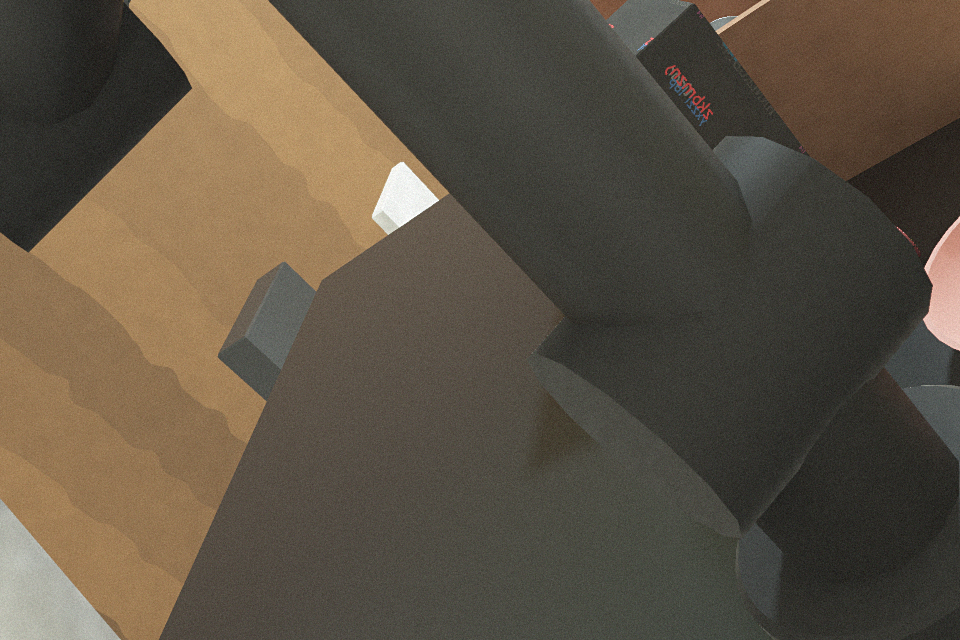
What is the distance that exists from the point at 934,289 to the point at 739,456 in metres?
0.22

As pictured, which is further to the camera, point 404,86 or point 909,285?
point 909,285

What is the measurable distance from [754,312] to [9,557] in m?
0.27

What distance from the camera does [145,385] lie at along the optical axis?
3045mm

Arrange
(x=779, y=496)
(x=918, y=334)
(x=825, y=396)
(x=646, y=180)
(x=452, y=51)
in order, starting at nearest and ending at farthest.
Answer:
1. (x=452, y=51)
2. (x=646, y=180)
3. (x=825, y=396)
4. (x=779, y=496)
5. (x=918, y=334)

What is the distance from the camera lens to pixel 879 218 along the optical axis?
1.245 ft

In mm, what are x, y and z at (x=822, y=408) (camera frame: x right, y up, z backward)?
(110, -29, -384)

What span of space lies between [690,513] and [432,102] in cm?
18.3

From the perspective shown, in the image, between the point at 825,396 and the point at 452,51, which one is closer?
the point at 452,51

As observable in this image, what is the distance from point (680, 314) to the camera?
1.225ft

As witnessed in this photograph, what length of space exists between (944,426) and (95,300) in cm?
275.3

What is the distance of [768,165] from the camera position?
390 millimetres

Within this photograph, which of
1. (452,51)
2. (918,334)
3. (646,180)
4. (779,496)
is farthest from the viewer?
(918,334)

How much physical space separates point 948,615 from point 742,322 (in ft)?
0.42

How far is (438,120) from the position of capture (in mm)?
348

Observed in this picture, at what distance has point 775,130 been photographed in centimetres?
58.7

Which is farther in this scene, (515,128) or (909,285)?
(909,285)

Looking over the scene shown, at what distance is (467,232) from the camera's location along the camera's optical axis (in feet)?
3.55

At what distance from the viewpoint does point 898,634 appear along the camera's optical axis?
0.41 metres

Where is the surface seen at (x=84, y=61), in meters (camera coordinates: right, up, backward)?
(-0.154, 0.100, -0.463)

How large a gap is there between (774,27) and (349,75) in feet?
1.21

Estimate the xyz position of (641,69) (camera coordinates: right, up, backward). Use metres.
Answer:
(0.050, 0.078, -0.371)

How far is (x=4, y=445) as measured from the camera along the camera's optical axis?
9.690 feet
